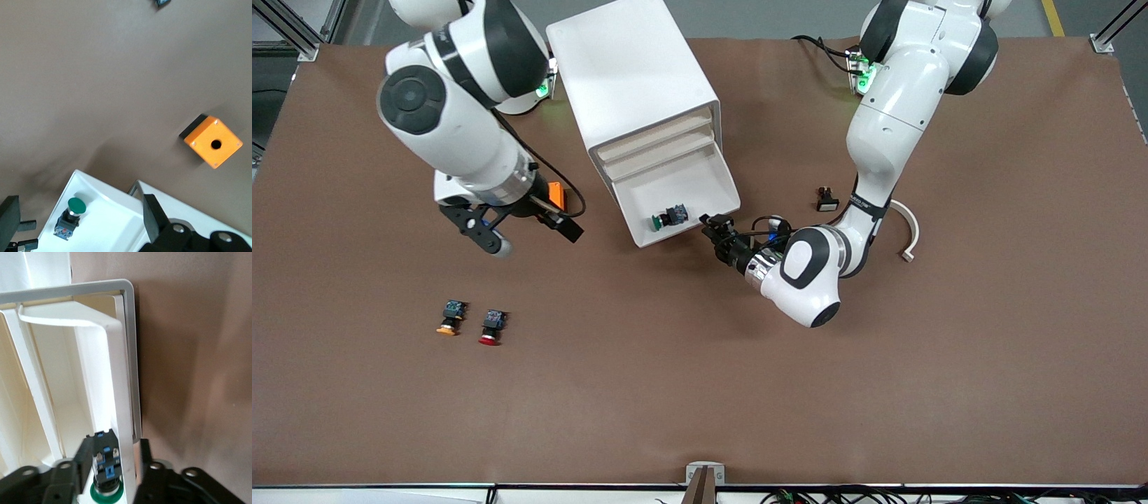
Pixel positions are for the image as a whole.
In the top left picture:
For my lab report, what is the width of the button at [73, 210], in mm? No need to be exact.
35 mm
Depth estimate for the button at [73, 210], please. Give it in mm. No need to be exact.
391 mm
